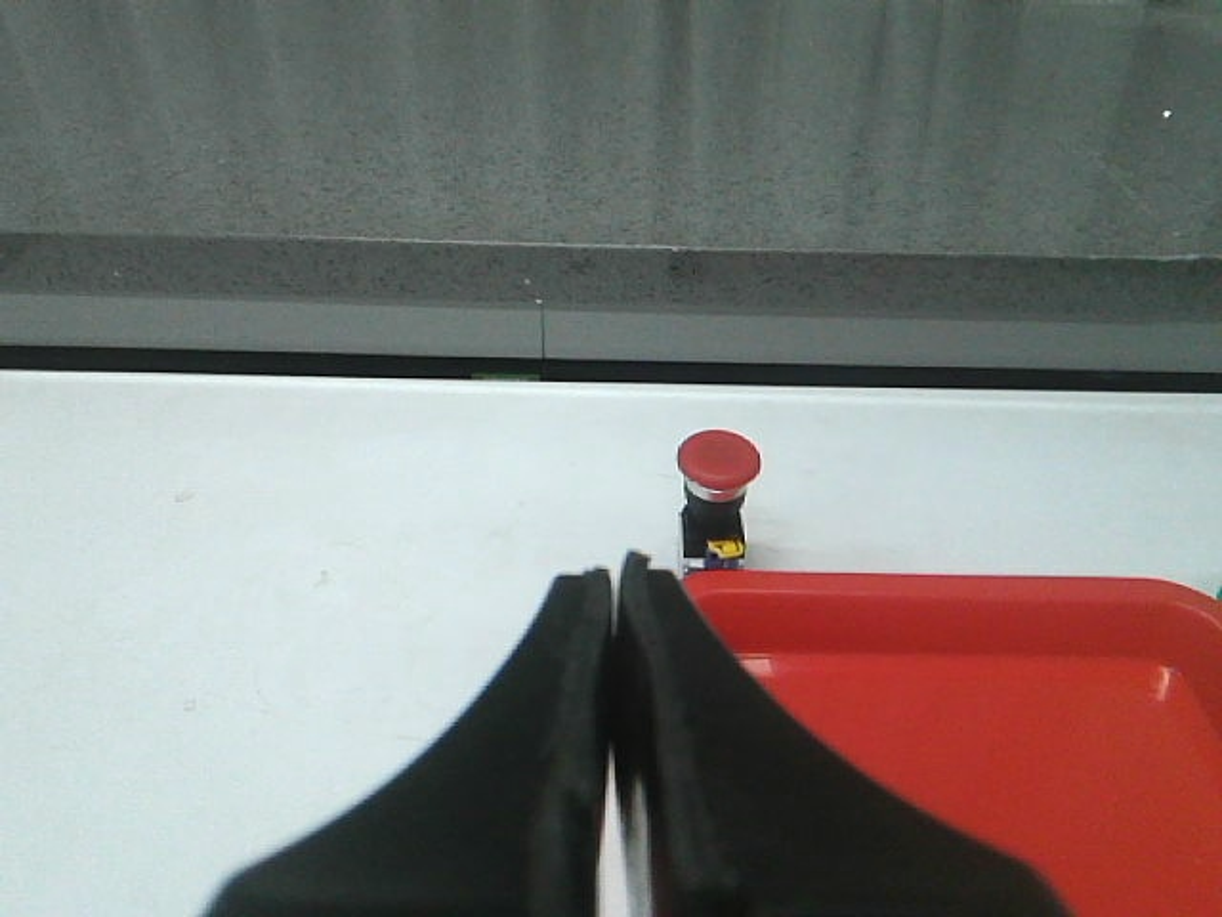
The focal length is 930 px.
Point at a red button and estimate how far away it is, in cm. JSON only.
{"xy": [718, 459], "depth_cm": 42.6}
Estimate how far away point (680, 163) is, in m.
0.66
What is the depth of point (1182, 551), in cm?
49.2
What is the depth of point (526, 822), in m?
0.07
